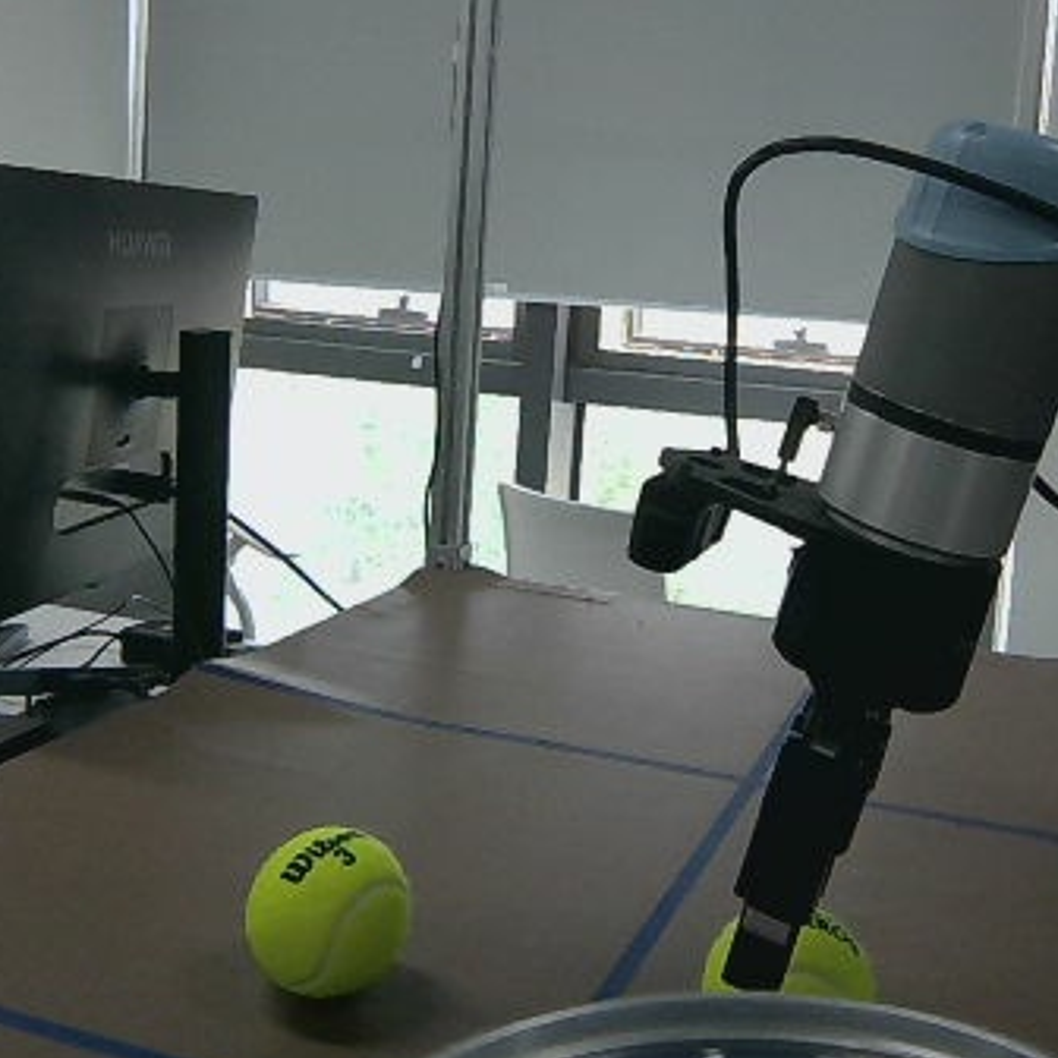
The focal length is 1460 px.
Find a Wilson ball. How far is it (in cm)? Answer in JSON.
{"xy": [329, 895], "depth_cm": 59.4}
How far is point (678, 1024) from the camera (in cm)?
52.3
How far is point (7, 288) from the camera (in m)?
0.966
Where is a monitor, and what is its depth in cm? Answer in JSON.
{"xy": [55, 288], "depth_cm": 102.5}
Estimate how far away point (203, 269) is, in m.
1.269
